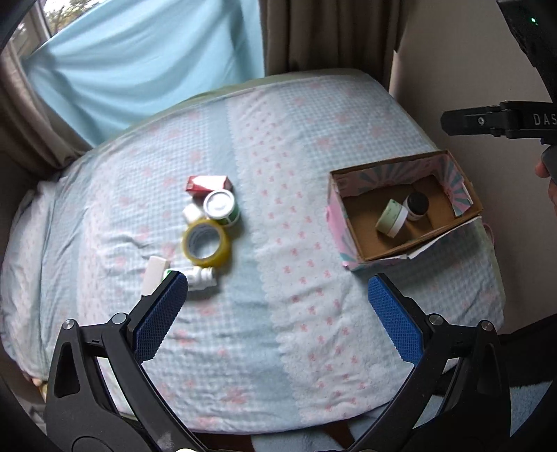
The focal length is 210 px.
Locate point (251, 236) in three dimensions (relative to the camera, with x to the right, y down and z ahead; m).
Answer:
(-0.058, 0.050, 0.449)

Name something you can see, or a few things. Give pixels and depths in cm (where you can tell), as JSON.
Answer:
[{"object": "black-lidded jar", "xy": [416, 205], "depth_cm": 38.3}, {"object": "cardboard box", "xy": [359, 243]}, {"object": "pale green jar", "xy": [392, 217], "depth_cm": 36.2}]

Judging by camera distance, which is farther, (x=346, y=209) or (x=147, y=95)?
(x=147, y=95)

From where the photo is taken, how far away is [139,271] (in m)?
0.429

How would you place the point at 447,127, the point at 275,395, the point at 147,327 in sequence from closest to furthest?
the point at 147,327 < the point at 447,127 < the point at 275,395

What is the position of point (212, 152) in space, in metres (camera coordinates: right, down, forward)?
(-0.186, -0.167, 0.561)

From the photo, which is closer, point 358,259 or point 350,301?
point 358,259

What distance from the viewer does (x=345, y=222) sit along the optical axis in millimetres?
337

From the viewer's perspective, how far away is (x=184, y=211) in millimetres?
474

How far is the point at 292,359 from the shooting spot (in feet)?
1.060

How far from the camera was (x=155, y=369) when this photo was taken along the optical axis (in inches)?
12.42

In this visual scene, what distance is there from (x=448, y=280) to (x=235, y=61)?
1.139 metres

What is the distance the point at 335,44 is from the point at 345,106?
373 millimetres

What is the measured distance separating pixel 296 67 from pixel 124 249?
35.50 inches

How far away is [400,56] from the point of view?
629mm

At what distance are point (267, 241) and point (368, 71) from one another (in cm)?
87.9

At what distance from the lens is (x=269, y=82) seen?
2.244ft

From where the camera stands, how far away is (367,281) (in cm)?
37.6
